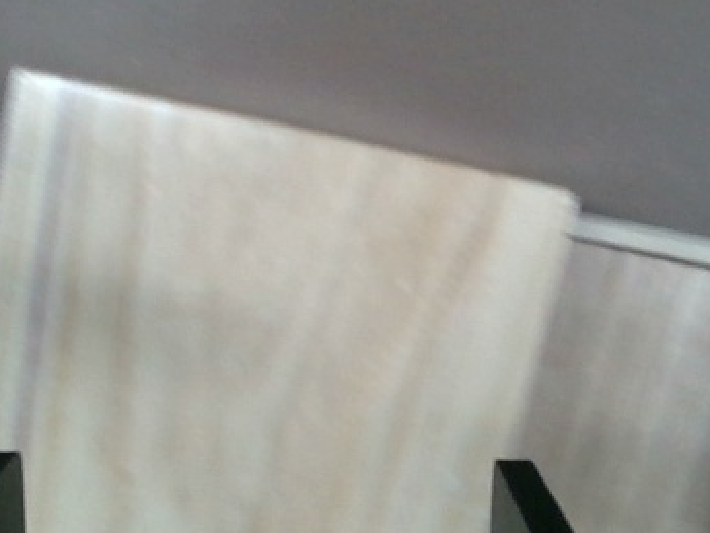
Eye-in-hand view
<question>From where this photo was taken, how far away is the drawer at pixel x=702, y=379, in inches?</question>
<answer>22.1 inches, roughly.</answer>
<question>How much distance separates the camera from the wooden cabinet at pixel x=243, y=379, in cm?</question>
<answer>Approximately 37.0 centimetres.</answer>
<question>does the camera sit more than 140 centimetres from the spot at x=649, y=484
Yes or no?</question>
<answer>no</answer>
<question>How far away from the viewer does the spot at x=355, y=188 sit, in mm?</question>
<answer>About 352 millimetres.</answer>
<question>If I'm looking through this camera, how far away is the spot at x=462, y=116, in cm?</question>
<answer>Roughly 55.3 centimetres from the viewpoint.</answer>
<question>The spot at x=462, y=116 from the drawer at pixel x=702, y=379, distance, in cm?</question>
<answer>I get 24.2 centimetres.</answer>
